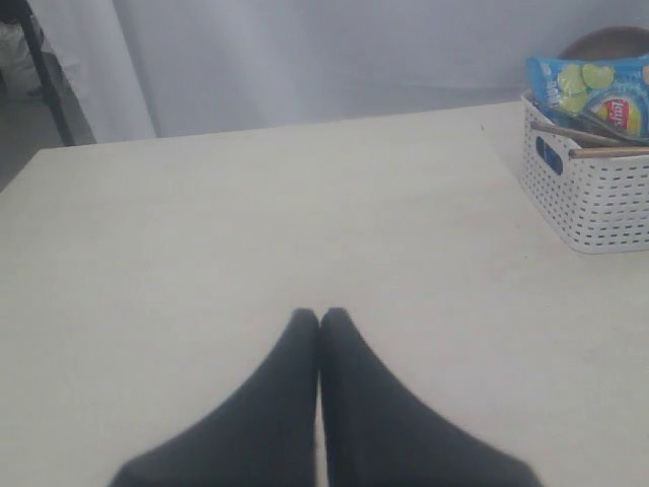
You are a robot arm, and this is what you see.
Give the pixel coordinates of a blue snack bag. (594, 90)
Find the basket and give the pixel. (594, 203)
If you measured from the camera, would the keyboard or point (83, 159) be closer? not visible
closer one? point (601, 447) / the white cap not in this picture
